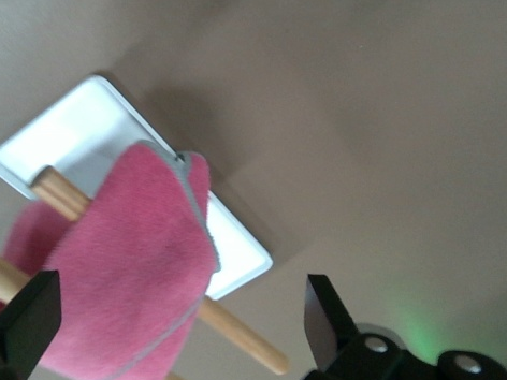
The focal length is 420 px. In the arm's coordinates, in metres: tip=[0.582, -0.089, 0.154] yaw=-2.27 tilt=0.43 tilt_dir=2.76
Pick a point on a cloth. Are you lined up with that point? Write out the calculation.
Cloth: pixel (132, 265)
Spot straight below the gripper: (170, 190)
Gap right in the image ≈ -0.023 m
Gap up in the image ≈ -0.023 m
Image right, in the arm's axes = (cos(yaw), sin(yaw)) = (cos(-2.27), sin(-2.27)) = (-0.644, -0.765)
Image up, in the arm's axes = (-sin(yaw), cos(yaw)) = (0.765, -0.644)
Move = gap right · image right + gap up · image up = -0.023 · (-0.644, -0.765) + (-0.023) · (0.765, -0.644) = (-0.003, 0.032) m
New position = tip + move = (0.582, -0.089) + (-0.003, 0.032) = (0.579, -0.057) m
Distance to move = √((-0.003)² + 0.032²) = 0.032 m
Lined up (within 0.02 m)? 0.032 ≥ 0.02, so no
